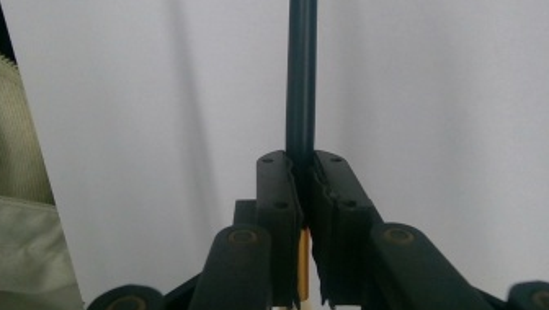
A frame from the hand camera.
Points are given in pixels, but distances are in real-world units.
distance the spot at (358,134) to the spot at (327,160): 11 cm.
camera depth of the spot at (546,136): 20 cm.
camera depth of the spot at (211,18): 18 cm.
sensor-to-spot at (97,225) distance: 19 cm.
